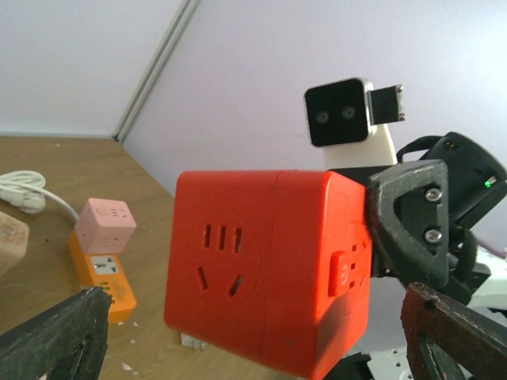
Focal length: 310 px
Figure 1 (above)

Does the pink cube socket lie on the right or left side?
left
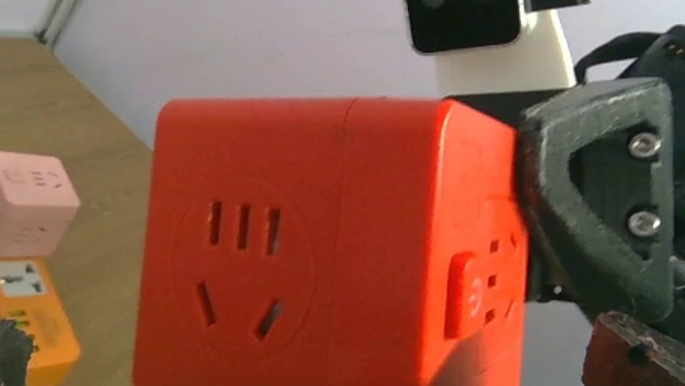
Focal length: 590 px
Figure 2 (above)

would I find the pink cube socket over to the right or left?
left
